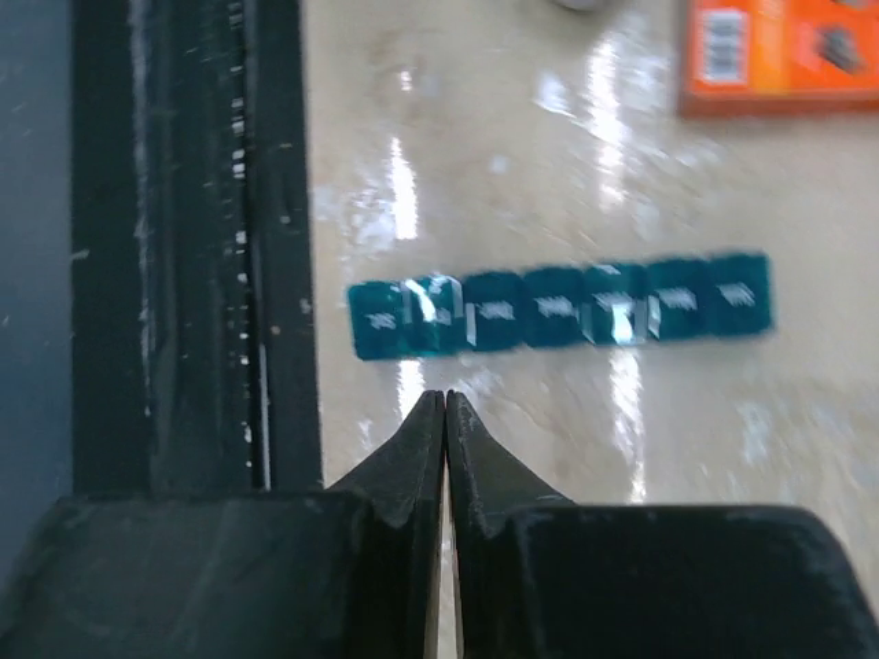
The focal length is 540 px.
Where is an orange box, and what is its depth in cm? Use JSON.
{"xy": [758, 55], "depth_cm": 25.3}
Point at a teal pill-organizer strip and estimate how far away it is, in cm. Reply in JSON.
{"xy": [676, 298], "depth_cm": 25.4}
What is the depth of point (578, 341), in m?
0.260
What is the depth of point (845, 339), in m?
0.262
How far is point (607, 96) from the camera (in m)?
0.287
